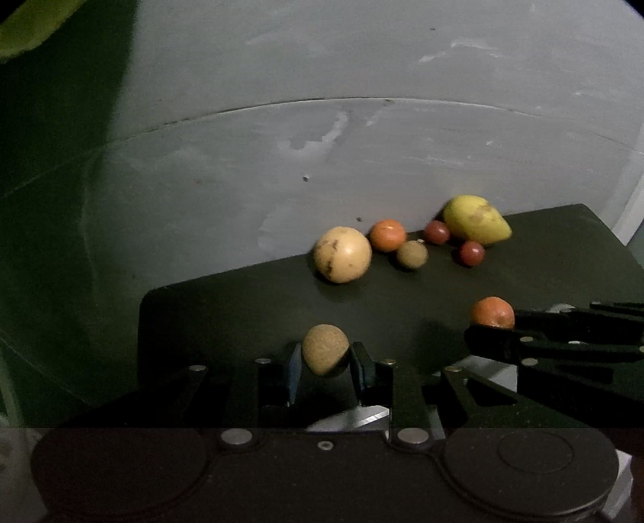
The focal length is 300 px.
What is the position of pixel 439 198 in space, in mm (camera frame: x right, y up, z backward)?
(117, 80, -274)

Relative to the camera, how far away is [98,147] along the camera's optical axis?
0.453 feet

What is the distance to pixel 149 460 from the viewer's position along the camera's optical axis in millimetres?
45

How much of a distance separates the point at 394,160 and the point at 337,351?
0.162 meters

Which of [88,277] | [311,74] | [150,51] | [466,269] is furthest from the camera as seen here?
[466,269]

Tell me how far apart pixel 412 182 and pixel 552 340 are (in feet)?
0.580

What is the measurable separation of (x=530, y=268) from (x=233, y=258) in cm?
30.3

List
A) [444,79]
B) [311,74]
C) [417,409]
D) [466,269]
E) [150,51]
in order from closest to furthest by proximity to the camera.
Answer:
[417,409] → [150,51] → [311,74] → [444,79] → [466,269]

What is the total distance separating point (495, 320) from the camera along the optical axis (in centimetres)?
15.2

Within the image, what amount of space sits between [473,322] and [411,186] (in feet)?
0.463

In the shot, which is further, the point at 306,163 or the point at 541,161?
the point at 541,161

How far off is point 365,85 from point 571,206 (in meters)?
0.447

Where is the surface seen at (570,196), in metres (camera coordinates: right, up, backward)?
(0.417, 0.136, -0.354)

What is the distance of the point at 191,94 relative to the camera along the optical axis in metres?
0.141

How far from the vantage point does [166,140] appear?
157 mm

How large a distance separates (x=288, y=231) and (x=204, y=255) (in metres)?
0.074

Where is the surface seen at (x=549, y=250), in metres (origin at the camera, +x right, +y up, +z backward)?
(0.280, 0.034, -0.288)

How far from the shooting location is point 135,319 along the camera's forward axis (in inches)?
10.16

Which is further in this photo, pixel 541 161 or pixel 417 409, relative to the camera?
pixel 541 161

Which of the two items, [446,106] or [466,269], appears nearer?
[446,106]

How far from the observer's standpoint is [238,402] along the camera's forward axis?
2.88 inches

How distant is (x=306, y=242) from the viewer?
264mm

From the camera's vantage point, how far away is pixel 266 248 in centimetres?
25.4
